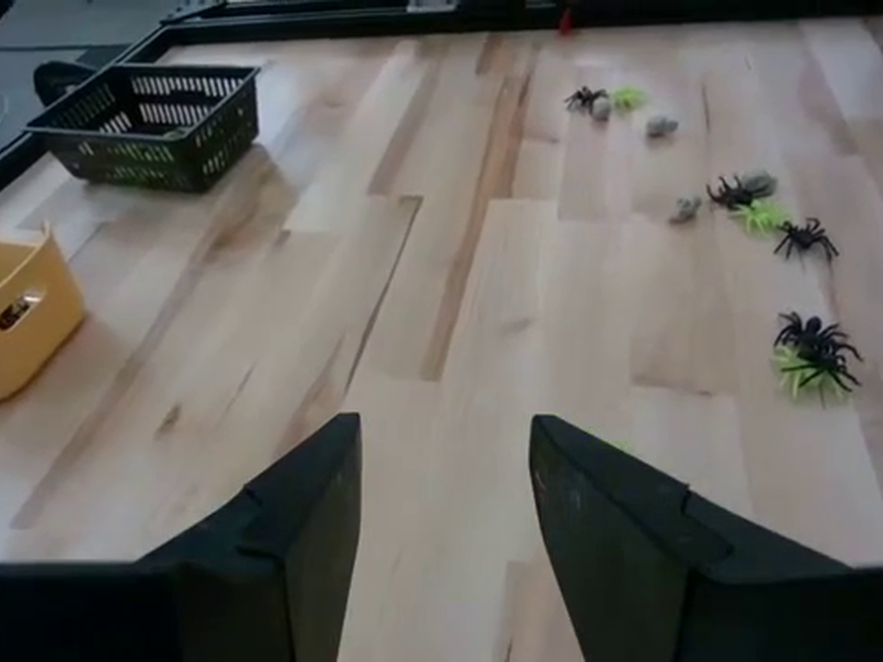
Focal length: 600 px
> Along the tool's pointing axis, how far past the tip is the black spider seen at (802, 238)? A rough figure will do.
It's 22cm.
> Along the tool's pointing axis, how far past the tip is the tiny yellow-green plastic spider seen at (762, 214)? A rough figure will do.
It's 24cm.
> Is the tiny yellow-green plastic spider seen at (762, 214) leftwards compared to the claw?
nope
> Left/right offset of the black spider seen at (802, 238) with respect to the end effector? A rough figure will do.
Just about 21cm to the right.
